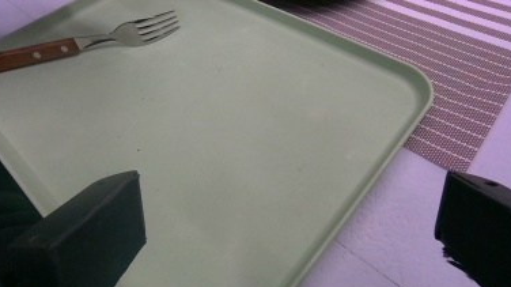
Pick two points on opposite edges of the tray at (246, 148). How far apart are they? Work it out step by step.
Real size ~ 27.9 cm
Edges: (4, 163), (386, 163)
Size in pixels = 386 - 4 = 382 px
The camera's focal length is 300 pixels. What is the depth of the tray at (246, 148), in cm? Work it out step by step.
Depth = focal length * real size / size in pixels = 300 * 27.9 / 382 = 21.9 cm
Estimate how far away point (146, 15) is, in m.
0.33
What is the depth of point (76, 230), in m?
0.06
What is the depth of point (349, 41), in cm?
25.9
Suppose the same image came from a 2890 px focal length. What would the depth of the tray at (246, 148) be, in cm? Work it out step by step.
Depth = focal length * real size / size in pixels = 2890 * 27.9 / 382 = 211.1 cm
